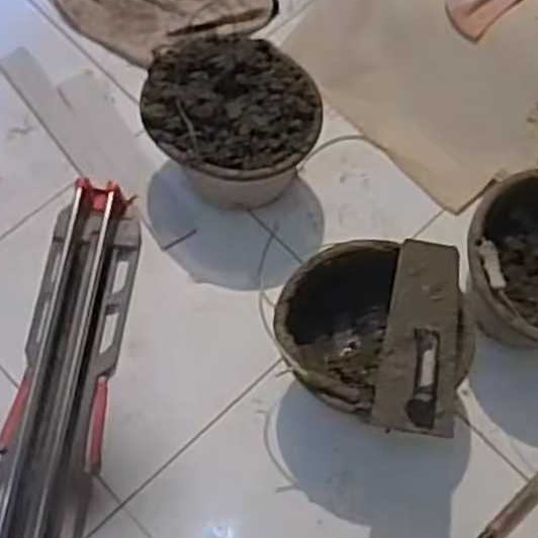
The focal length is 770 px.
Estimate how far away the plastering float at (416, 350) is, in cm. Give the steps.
Edge pixels: (433, 242), (410, 431)
Real size ≈ 27.4 cm
Size in the image = √((433 - 410)² + (431 - 242)²) = 190 px
Depth = focal length · real size / size in the image = 770 · 27.4 / 190 = 111.0 cm
